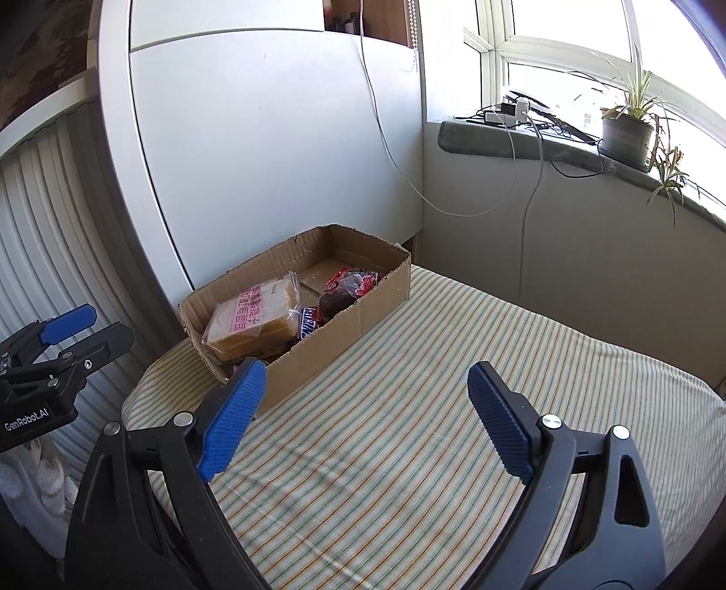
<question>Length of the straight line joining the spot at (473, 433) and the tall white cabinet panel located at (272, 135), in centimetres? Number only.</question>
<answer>43.9</answer>
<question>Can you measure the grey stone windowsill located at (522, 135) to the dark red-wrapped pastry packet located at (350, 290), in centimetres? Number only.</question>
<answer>52.0</answer>
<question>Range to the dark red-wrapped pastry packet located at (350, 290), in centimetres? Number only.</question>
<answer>30.0</answer>
